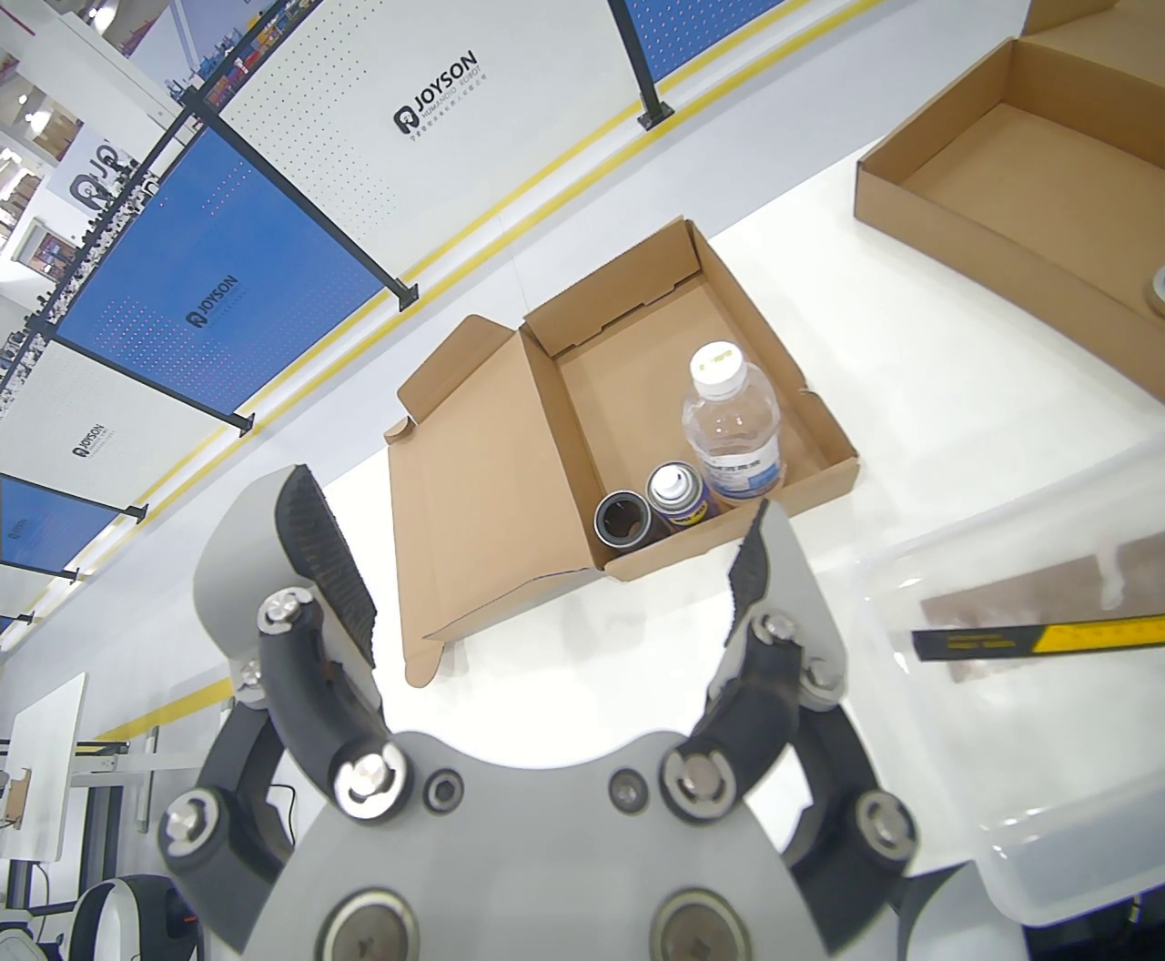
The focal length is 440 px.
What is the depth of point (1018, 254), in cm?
29.9
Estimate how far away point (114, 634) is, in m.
2.932
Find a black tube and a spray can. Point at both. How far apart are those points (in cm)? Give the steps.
Black tube: at (623, 521), depth ≈ 37.8 cm
Spray can: at (680, 491), depth ≈ 32.2 cm
Difference across the image ≈ 4.3 cm
Depth difference = 37.8 - 32.2 = 5.6 cm
Total distance = √(difference across the image² + depth difference²) = √(4.3² + 5.6²) = 7.1 cm
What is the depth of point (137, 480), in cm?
310.1
